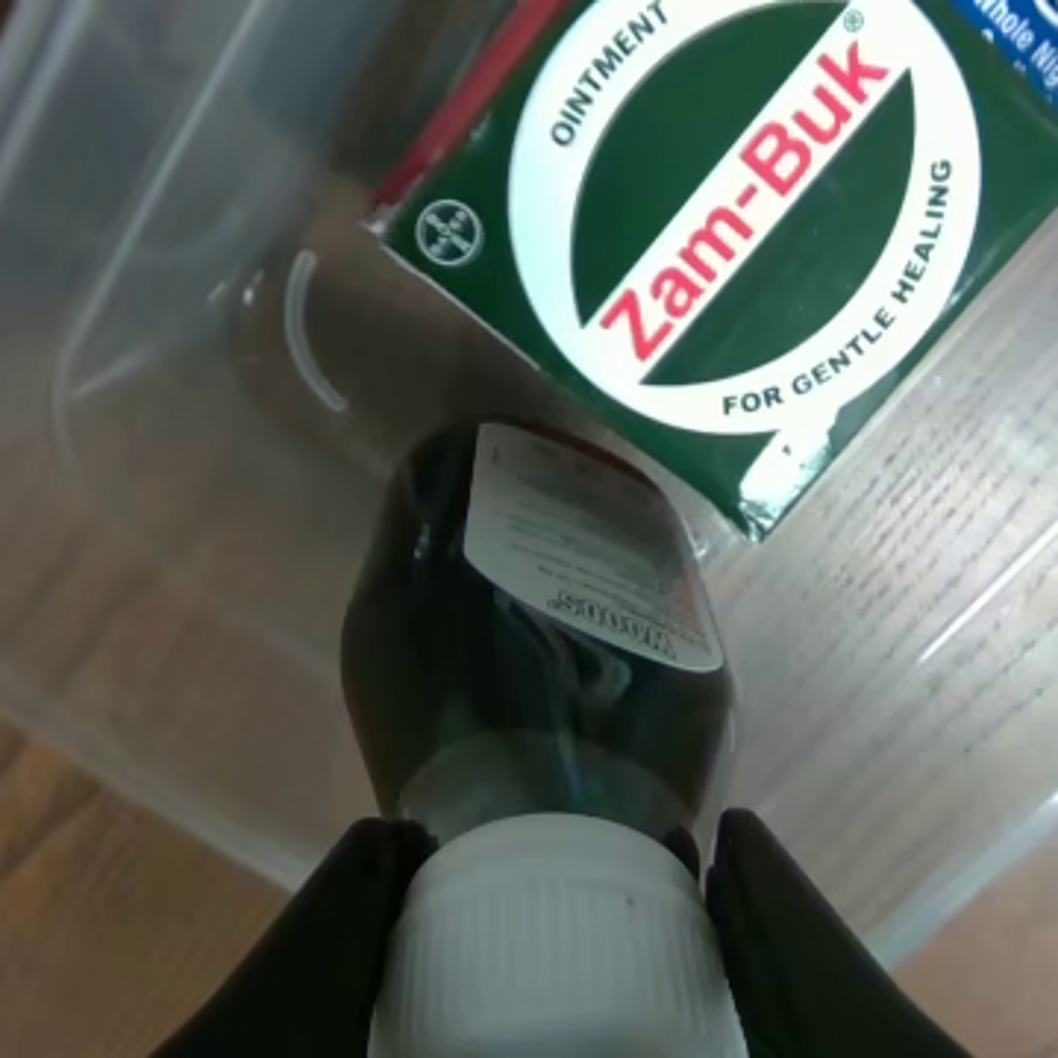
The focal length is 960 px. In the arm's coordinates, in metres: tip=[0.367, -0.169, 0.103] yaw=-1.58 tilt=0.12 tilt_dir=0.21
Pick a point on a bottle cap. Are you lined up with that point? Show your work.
Bottle cap: at (553, 956)
Where the gripper would land: (534, 517)
Offset right in the image ~ 0.004 m
Offset up in the image ~ 0.010 m (as if seen from straight overhead; perspective puts the point's pixel below the landing spot)
Image right, in the arm's axes = (cos(yaw), sin(yaw)) = (cos(-1.58), sin(-1.58)) = (-0.009, -1.000)
Image up, in the arm's axes = (-sin(yaw), cos(yaw)) = (1.000, -0.009)
Move = offset right * image right + offset up * image up = 0.004 * (-0.009, -1.000) + 0.010 * (1.000, -0.009) = (0.010, -0.004) m
Goal = tip + move = (0.367, -0.169) + (0.010, -0.004) = (0.377, -0.173) m
Distance to move = sqrt(0.010**2 + (-0.004)**2) = 0.011 m
Lined up (within 0.02 m)? 0.011 < 0.02, so yes
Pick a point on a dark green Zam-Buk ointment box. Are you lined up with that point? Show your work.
Dark green Zam-Buk ointment box: at (742, 186)
Where the gripper would land: (534, 517)
Offset right in the image ~ 0.024 m
Offset up in the image ~ 0.065 m
Image right, in the arm's axes = (cos(yaw), sin(yaw)) = (cos(-1.58), sin(-1.58)) = (-0.009, -1.000)
Image up, in the arm's axes = (-sin(yaw), cos(yaw)) = (1.000, -0.009)
Move = offset right * image right + offset up * image up = 0.024 * (-0.009, -1.000) + 0.065 * (1.000, -0.009) = (0.065, -0.025) m
Goal = tip + move = (0.367, -0.169) + (0.065, -0.025) = (0.432, -0.194) m
Distance to move = sqrt(0.065**2 + (-0.025)**2) = 0.070 m
Lined up (within 0.02 m)? 0.070 >= 0.02, so no
